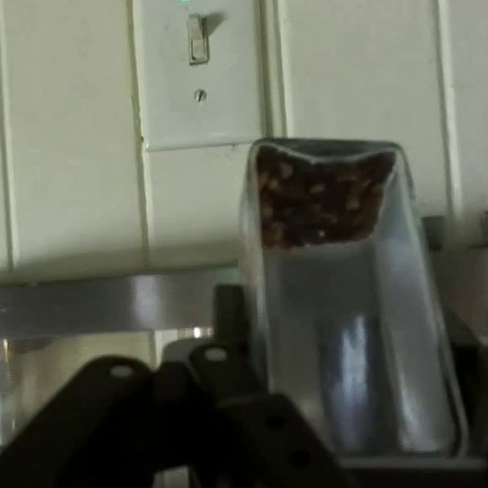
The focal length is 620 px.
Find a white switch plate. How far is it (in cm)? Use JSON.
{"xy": [185, 124], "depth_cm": 34.7}
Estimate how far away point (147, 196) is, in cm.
35.0
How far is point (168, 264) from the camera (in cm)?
34.6
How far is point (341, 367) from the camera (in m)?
0.14
